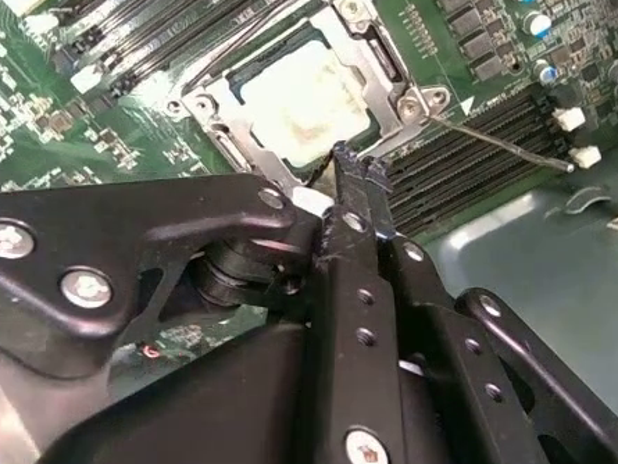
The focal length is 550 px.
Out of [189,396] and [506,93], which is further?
[506,93]

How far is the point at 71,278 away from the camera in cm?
7.0

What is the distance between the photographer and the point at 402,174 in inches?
9.45

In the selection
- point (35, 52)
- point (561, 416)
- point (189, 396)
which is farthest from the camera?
point (35, 52)

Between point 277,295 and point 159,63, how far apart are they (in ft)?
0.454

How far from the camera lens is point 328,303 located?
8.6 cm

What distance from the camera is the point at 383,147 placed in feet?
0.775

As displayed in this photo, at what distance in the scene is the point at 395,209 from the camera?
25.2 cm

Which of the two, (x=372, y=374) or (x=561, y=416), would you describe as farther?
(x=561, y=416)

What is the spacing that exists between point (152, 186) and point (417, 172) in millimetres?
166

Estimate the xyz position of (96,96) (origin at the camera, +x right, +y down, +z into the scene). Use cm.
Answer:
(-7.9, -5.1, 20.4)

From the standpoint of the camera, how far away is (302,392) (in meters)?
0.073

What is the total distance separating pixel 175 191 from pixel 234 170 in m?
0.139

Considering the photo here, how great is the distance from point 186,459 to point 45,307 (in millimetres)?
24

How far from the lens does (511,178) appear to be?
0.244m

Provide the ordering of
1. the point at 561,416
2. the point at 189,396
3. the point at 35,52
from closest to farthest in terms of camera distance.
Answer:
the point at 189,396
the point at 561,416
the point at 35,52

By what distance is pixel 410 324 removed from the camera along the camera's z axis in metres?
0.104

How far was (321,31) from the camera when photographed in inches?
7.99

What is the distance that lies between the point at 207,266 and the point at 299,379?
3.8 cm

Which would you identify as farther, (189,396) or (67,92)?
(67,92)

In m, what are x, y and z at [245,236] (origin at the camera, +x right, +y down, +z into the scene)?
(-0.012, 0.001, 0.108)

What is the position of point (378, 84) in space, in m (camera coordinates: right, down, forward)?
(0.027, -0.058, 0.215)

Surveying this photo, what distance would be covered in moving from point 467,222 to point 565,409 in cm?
16.6
